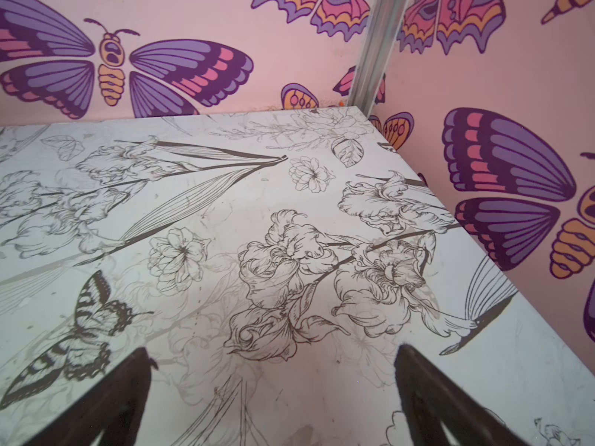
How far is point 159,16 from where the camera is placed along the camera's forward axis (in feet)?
1.023

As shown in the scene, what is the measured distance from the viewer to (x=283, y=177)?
30.6 cm

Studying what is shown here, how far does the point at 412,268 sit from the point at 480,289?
2.30 inches

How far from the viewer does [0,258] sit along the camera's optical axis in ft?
0.627

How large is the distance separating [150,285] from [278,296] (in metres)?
0.107

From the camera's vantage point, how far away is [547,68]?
0.768ft

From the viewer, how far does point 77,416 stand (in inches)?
2.35

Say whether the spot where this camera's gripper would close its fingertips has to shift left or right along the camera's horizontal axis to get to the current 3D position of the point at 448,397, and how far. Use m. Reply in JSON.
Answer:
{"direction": "right", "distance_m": 0.050}

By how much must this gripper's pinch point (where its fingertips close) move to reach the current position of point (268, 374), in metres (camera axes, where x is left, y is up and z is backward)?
(0.012, -0.048, -0.077)

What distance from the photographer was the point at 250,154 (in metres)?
0.326

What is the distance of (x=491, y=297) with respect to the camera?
23.9cm

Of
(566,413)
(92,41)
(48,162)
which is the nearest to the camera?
(566,413)

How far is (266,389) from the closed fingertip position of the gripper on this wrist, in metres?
0.091

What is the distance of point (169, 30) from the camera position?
12.78 inches

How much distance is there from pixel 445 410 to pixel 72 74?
49.3 centimetres

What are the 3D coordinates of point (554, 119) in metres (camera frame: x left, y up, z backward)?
(-0.217, 0.082, -0.235)

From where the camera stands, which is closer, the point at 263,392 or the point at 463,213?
the point at 263,392

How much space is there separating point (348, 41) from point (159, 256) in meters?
0.415

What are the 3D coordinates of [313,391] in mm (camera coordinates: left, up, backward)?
(-10, -105, -171)

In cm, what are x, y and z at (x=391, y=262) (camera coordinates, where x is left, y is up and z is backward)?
(-8.7, -3.4, -24.8)

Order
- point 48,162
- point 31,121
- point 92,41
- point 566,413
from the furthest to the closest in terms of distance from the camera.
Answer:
point 31,121 → point 92,41 → point 48,162 → point 566,413

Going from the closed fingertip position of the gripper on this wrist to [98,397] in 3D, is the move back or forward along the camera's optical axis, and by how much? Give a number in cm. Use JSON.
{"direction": "back", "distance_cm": 3.0}

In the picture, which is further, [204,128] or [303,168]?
[204,128]

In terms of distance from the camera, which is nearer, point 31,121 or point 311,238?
point 311,238

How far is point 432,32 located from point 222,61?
28.7cm

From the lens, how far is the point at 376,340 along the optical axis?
0.654 feet

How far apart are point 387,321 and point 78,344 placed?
0.756ft
